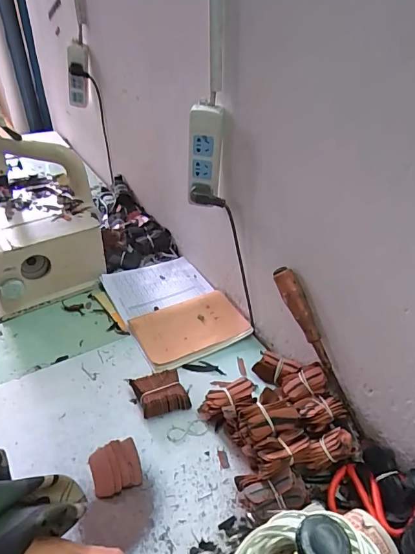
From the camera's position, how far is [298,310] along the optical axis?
1.996 feet

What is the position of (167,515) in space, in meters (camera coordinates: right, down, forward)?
(-0.052, 0.310, 0.523)

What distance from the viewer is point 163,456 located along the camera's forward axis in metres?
0.586

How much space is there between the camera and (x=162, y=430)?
2.025 feet

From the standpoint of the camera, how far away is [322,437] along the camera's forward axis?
56.9 cm

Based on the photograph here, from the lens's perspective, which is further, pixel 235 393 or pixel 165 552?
pixel 235 393

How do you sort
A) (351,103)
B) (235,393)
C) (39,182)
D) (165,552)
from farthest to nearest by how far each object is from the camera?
(39,182) → (235,393) → (351,103) → (165,552)

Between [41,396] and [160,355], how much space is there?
21.0cm

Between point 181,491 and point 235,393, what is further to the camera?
point 235,393

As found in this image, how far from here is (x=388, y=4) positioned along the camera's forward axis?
42.3cm

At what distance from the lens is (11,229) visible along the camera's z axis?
809 millimetres

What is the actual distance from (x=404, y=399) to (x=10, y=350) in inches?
25.59

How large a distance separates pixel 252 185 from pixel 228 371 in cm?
32.7

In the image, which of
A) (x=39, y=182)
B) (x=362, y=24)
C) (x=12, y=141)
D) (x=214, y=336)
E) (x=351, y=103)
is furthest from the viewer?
(x=39, y=182)

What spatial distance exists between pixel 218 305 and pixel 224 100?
380mm

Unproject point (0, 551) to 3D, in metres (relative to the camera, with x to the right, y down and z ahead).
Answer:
(-0.132, 0.176, 0.254)

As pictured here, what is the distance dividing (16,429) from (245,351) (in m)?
0.401

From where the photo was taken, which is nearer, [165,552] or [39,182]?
[165,552]

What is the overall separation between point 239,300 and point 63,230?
0.382 metres

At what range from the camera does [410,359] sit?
1.611 feet

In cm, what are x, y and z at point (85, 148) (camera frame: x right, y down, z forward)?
(-49.3, -51.8, 162.7)

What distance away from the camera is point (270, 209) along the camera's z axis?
70.9cm

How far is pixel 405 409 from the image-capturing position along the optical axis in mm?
523
